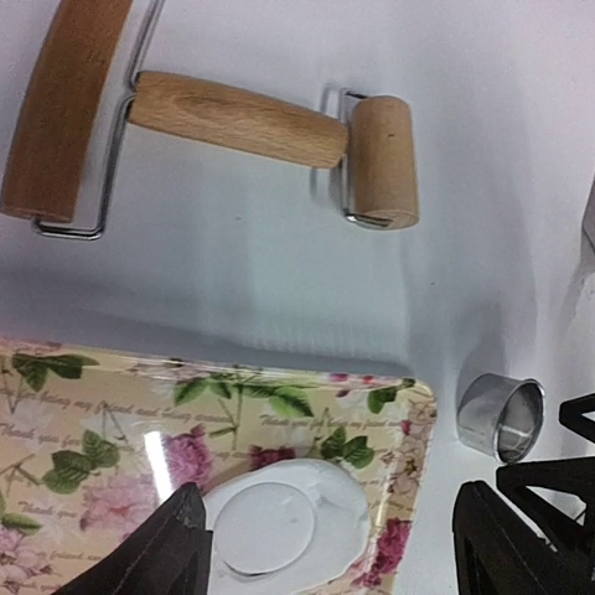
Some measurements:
Pulling the flowered tray near <57, 424> to centre it in the picture: is the trailing edge its right or left side? Left
If the arm jogs its gripper a bit to the left in the camera image, does that move it toward or away from the rolling pin near <181, 105>? Toward
Which way, left or right, should a helper shove the rolling pin near <181, 105>, as seen by the camera, so the gap between it and the gripper shrinks? Right
